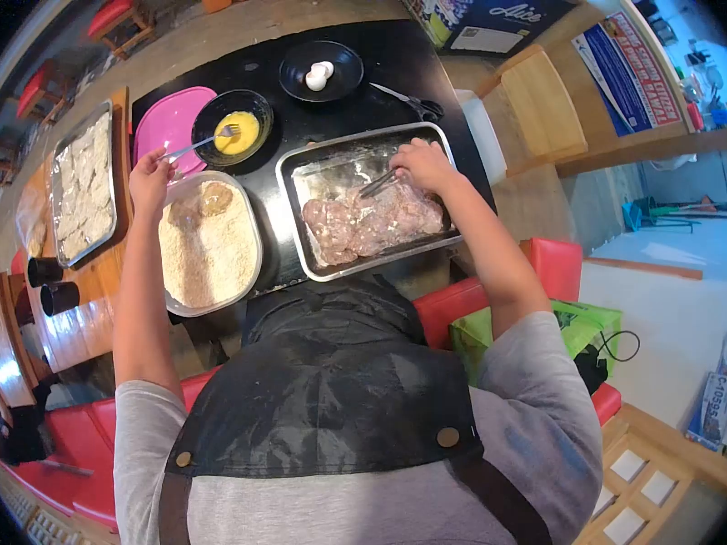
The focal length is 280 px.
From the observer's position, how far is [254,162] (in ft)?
1.664

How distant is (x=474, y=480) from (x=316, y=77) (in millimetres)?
649

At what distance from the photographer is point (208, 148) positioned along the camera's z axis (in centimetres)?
45.1

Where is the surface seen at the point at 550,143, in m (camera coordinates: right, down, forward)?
(0.549, -0.383, 0.618)

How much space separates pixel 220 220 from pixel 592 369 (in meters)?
0.841

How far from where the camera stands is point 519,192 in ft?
4.415

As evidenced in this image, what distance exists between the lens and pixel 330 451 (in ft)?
0.521

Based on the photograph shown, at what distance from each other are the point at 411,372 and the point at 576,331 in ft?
1.751

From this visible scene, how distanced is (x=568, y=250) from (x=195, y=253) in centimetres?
119.5

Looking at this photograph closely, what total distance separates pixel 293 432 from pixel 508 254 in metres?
0.314

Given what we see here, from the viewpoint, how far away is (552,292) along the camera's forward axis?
0.870 metres

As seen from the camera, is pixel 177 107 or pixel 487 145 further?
pixel 487 145

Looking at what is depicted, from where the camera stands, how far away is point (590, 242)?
1.433m

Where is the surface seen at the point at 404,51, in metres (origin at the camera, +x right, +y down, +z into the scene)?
(0.099, -0.543, 0.518)

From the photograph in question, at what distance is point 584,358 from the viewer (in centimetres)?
45.8

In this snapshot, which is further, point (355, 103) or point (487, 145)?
point (487, 145)

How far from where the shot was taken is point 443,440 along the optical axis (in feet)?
0.528

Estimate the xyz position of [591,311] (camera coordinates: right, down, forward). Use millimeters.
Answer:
(572, 97, 518)

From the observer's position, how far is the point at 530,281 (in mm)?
306

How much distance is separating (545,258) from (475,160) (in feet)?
1.895
